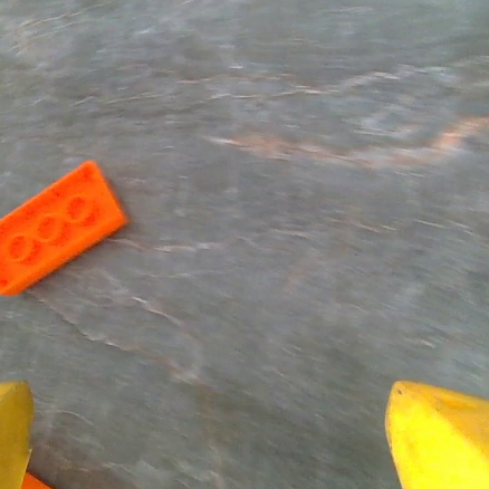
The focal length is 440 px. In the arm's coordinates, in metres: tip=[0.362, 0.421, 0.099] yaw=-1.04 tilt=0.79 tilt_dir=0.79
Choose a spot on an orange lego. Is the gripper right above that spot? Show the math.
Orange lego: pixel (68, 217)
Spot straight below the gripper: (262, 390)
Gap right in the image ~ -0.081 m
Gap up in the image ~ 0.072 m
Image right, in the arm's axes = (cos(yaw), sin(yaw)) = (cos(-1.04), sin(-1.04)) = (0.506, -0.862)
Image up, in the arm's axes = (-sin(yaw), cos(yaw)) = (0.862, 0.506)
Move = gap right * image right + gap up * image up = -0.081 * (0.506, -0.862) + 0.072 * (0.862, 0.506) = (0.021, 0.106) m
New position = tip + move = (0.362, 0.421) + (0.021, 0.106) = (0.383, 0.527) m
Distance to move = sqrt(0.021**2 + 0.106**2) = 0.108 m
Lined up (within 0.02 m)? 0.108 >= 0.02, so no
